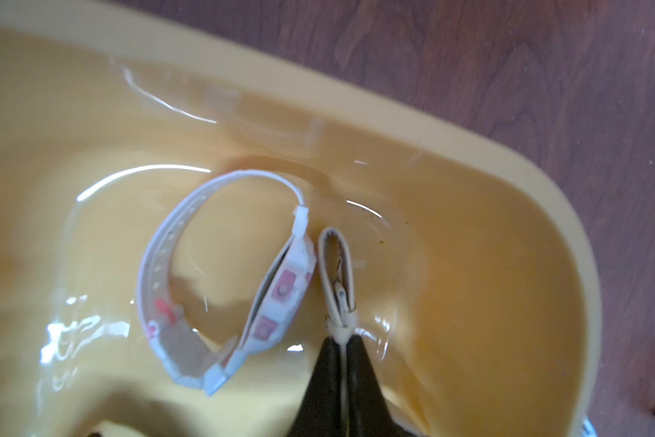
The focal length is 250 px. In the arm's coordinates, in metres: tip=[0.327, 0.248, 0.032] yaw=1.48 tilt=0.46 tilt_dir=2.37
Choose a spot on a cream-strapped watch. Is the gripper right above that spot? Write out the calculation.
Cream-strapped watch: pixel (326, 276)
Going straight down, the gripper lands at: (337, 327)
Error right in the image: about -0.006 m
Error up in the image: about 0.025 m
Image right, in the arm's axes = (cos(yaw), sin(yaw)) = (cos(1.48), sin(1.48)) = (0.091, 0.996)
Image up, in the arm's axes = (-sin(yaw), cos(yaw)) = (-0.996, 0.091)
Move = error right * image right + error up * image up = -0.006 * (0.091, 0.996) + 0.025 * (-0.996, 0.091) = (-0.025, -0.004) m
New position = tip + move = (0.327, 0.248) + (-0.025, -0.004) = (0.302, 0.244) m
Distance to move = sqrt((-0.025)^2 + (-0.004)^2) = 0.025 m
Lined up (within 0.02 m)? 0.025 >= 0.02, so no
